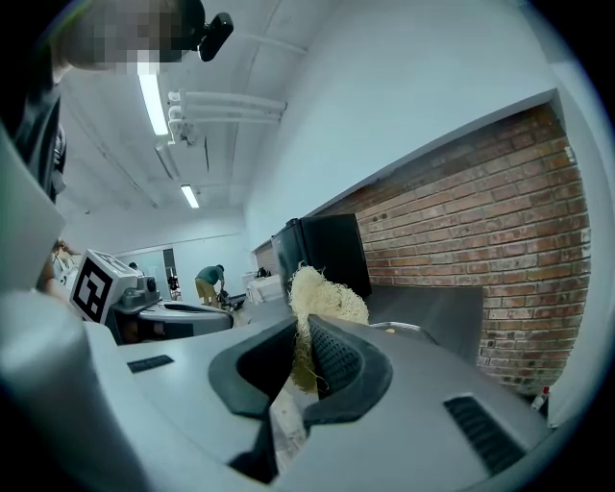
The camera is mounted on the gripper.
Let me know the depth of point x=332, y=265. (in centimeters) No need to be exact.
65 cm

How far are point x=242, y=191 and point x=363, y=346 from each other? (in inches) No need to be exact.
166 in

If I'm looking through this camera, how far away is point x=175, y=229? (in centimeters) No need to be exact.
341 cm

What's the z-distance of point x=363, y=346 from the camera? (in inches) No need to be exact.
2 in

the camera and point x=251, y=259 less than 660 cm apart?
yes

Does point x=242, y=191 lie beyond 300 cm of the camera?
yes

